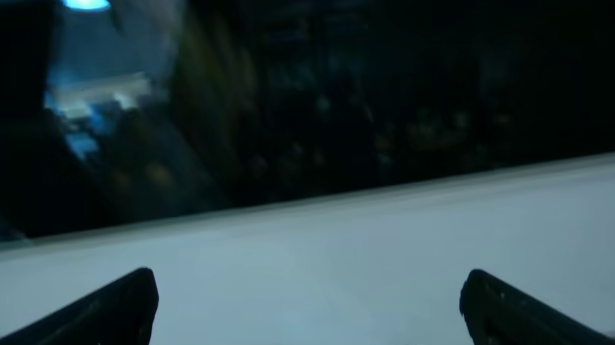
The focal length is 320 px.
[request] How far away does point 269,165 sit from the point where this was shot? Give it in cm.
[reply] Roughly 57.8 cm
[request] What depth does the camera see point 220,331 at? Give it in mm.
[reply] Roughly 626 mm
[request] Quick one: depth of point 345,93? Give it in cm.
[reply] Roughly 55.2 cm
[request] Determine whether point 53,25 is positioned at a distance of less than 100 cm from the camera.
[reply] Yes
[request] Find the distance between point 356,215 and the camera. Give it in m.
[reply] Roughly 0.577 m
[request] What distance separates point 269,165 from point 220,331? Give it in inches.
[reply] Roughly 13.6 in
